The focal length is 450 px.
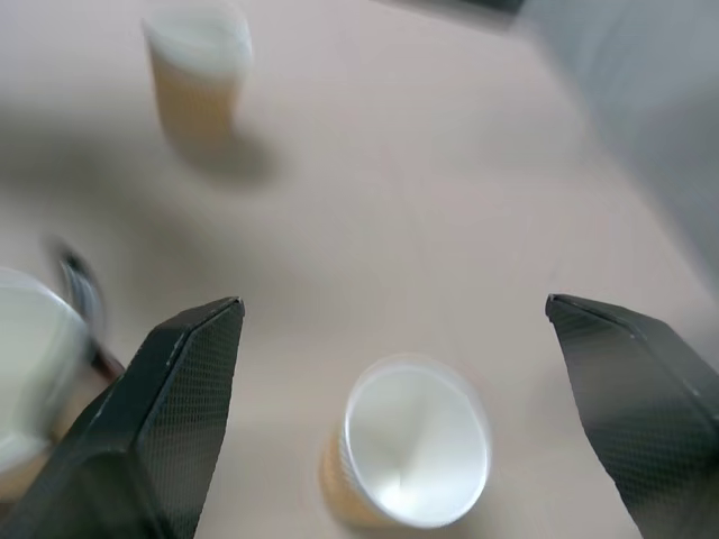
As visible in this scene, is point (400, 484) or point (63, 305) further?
point (400, 484)

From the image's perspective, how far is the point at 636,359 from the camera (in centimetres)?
7.2

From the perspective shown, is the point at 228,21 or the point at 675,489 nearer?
the point at 675,489

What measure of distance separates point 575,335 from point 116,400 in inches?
3.33

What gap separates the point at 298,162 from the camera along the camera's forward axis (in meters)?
0.388

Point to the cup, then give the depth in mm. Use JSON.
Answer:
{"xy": [416, 440], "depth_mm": 241}

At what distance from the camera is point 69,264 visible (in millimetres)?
268

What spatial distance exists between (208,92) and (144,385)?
30.0cm

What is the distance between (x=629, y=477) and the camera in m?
0.073

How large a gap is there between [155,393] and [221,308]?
3.0 cm

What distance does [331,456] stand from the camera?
0.722 ft

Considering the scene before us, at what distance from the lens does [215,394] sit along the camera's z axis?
0.271ft

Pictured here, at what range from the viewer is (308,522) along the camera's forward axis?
0.236m

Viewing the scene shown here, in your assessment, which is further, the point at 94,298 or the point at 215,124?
the point at 215,124

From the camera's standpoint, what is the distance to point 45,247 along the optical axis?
26.9 cm

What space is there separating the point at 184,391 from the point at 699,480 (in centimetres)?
7.6

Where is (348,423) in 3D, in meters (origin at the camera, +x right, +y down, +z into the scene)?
(-0.002, 0.069, 0.198)

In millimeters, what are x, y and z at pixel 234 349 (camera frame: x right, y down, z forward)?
(-26, 18, 96)
